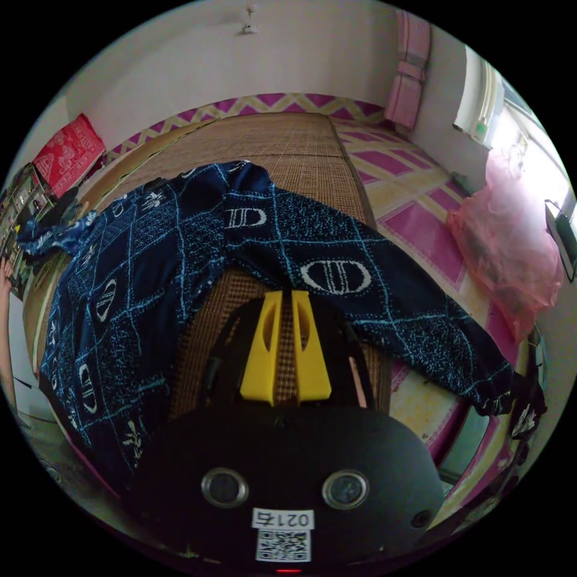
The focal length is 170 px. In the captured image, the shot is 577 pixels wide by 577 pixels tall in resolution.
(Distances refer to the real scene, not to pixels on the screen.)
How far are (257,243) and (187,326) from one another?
13.5 cm

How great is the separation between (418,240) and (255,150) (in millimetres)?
521

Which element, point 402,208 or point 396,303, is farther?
point 402,208

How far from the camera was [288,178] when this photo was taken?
316mm

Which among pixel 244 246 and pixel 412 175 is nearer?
pixel 244 246

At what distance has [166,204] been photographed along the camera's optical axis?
0.284 metres

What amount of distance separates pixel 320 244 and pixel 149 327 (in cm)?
23.9

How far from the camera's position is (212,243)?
22.1cm

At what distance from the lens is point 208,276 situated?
0.195m

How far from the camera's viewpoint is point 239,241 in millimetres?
218

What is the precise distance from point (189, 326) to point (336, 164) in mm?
466

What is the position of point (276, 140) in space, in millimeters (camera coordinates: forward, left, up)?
(467, 51, 544)

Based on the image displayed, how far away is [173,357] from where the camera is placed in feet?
0.499

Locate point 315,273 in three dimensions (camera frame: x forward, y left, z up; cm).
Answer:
(19.6, -2.9, 2.2)

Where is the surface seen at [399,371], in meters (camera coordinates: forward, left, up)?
(0.167, -0.130, -0.093)

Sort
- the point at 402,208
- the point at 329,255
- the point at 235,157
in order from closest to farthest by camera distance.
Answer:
the point at 329,255, the point at 402,208, the point at 235,157

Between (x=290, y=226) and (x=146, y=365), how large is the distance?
0.842ft

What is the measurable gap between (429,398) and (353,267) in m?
0.198

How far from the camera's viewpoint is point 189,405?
139 mm

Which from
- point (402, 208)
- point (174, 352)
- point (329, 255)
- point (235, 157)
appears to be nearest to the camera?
point (174, 352)

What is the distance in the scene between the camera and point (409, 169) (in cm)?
40.8

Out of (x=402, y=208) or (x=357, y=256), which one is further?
(x=402, y=208)

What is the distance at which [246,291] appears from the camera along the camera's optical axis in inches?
7.91
